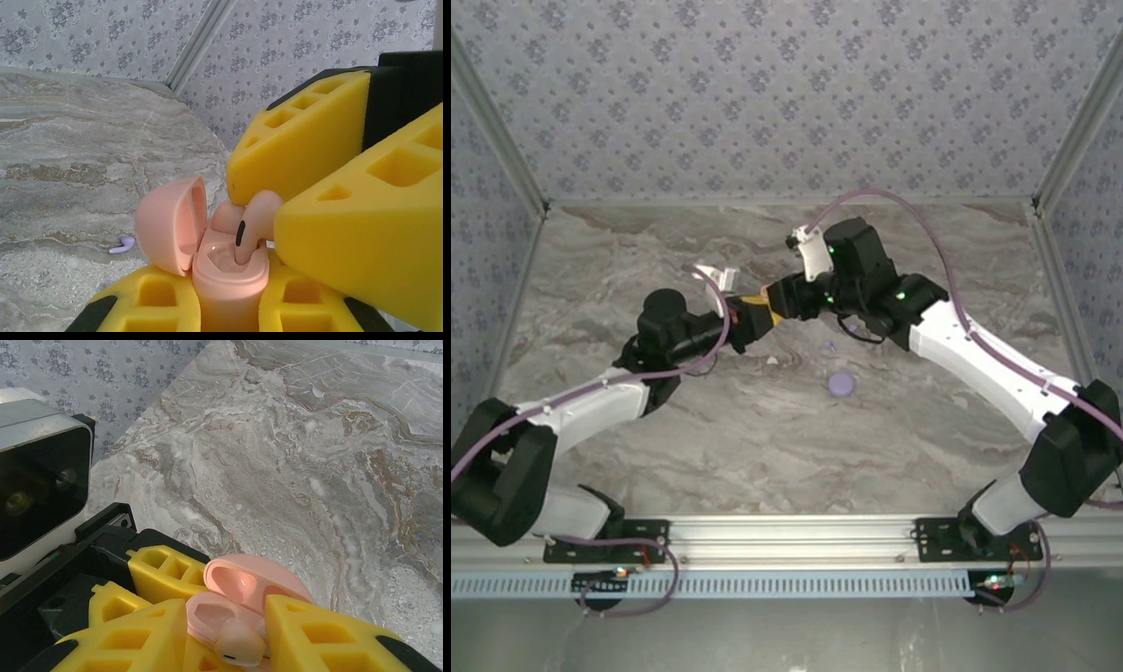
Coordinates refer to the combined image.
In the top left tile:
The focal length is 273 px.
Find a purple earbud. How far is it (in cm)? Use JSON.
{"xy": [124, 243], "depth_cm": 32.6}
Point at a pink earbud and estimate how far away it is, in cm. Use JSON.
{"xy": [253, 221], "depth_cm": 7.8}
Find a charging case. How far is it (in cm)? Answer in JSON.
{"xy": [225, 276], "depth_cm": 6.4}
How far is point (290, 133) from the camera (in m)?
0.091
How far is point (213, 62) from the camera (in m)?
0.775
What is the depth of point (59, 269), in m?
0.268
